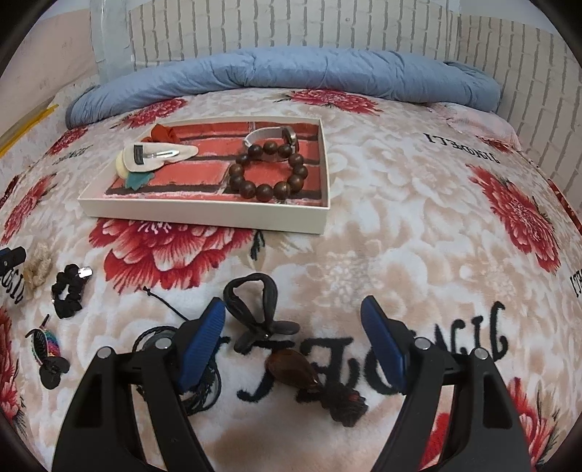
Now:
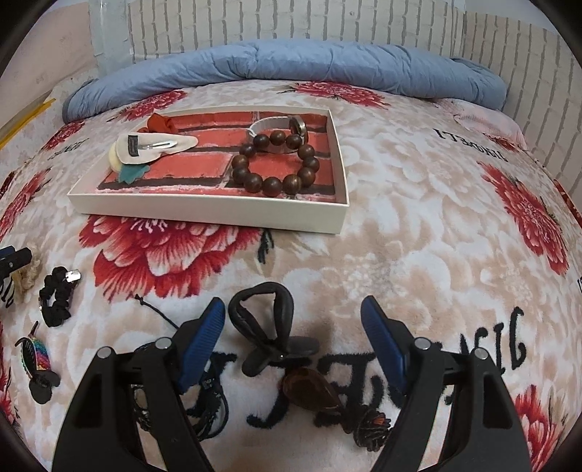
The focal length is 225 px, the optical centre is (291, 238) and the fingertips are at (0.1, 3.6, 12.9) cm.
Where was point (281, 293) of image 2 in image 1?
[266, 281]
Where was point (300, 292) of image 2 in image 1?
[286, 284]
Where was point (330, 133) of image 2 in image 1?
[320, 141]
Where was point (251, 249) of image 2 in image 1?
[245, 248]
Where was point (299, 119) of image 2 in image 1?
[290, 130]
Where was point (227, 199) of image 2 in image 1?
[224, 204]
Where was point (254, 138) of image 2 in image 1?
[249, 148]
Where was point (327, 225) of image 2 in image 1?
[312, 226]
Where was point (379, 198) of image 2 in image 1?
[362, 201]
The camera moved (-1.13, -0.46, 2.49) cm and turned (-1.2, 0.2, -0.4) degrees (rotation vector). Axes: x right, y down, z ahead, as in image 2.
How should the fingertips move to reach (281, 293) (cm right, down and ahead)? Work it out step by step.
Match in image 1: (266, 281)
Lens distortion: small
With the camera's turn undone = (266, 281) rotated by (1.2, -0.2, 0.4) degrees = (265, 276)
Shift in y = 276 - 293 = -17 px
Pixels from centre = 276 - 238 = 38 px
Depth = (focal length × move down - pixels from centre × move ahead) / shift = (225 × (-0.46) - 38 × 2.49) / (-17) = (-103.5 - 94.62) / (-17) = -198.12 / (-17) = 11.7 cm
Right of the camera = (x - centre x) × depth / focal length = (281 - 291) × 11.7 / 225 = -0.5 cm
Down from the camera = (y - centre y) × depth / focal length = (293 - 238) × 11.7 / 225 = 2.9 cm
Offset = (right, down, depth) - fingertips = (-0.5, 2.9, 11.7) - (0.1, 3.6, 12.9) = (-0.6, -0.7, -1.2) cm
Is that point where the fingertips would close? maybe
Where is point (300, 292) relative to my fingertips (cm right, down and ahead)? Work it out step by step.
Match in image 1: (286, 284)
Lens distortion: small
With the camera's turn undone = (286, 284) rotated by (1.2, -0.2, 0.4) degrees = (285, 279)
Shift in x = 285 - 300 = -15 px
Pixels from centre = 285 - 291 = -6 px
Depth = (focal length × move right - pixels from centre × move ahead) / shift = (225 × (-1.13) - (-6) × 2.49) / (-15) = (-254.25 - (-14.94)) / (-15) = -239.31 / (-15) = 16.0 cm
Right of the camera = (x - centre x) × depth / focal length = (300 - 291) × 16.0 / 225 = 0.6 cm
Down from the camera = (y - centre y) × depth / focal length = (292 - 238) × 16.0 / 225 = 3.8 cm
Offset = (right, down, depth) - fingertips = (0.6, 3.8, 16.0) - (0.1, 3.6, 12.9) = (0.5, 0.2, 3.1) cm
Is that point where the fingertips would close? no
